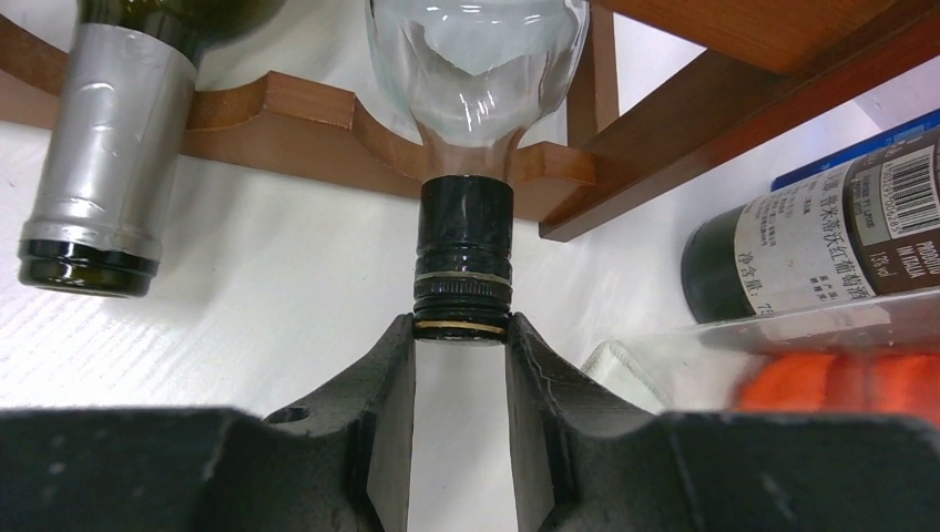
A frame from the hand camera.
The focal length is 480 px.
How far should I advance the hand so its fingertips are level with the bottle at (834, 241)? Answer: 0.04 meters.
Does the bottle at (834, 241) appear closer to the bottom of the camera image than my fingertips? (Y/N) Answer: N.
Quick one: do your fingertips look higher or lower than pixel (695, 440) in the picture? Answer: Higher.
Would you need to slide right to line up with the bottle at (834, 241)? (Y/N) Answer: Y.
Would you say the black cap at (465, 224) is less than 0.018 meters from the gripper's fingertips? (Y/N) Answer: N.
